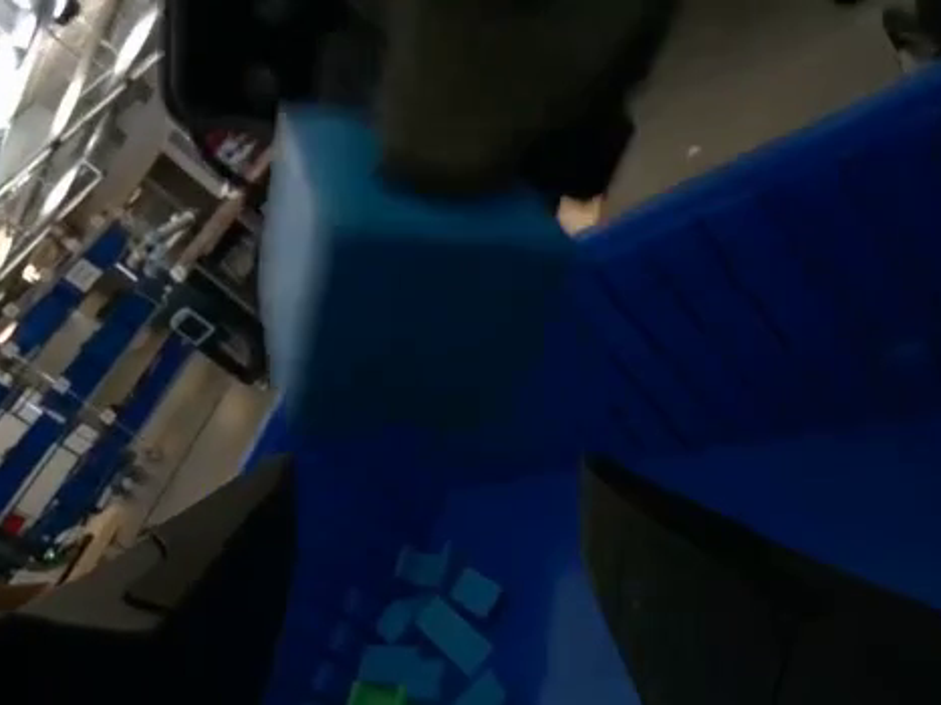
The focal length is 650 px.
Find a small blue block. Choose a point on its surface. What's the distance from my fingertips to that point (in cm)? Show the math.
Where the fingertips would meet: pixel (447, 482), depth ≈ 11.0 cm
Small blue block: pixel (460, 643), depth ≈ 49.9 cm
Forward = object depth − fingertip depth = 49.9 − 11.0 = 38.9 cm
Right of the fingertips ≈ 4.6 cm
Down from the fingertips ≈ 19.2 cm
Total distance = √(forward² + right² + down²) = √(38.9² + 4.6² + 19.2²) = 43.6 cm
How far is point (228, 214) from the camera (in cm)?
352.7
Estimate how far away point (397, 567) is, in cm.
58.0
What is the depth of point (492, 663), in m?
0.477
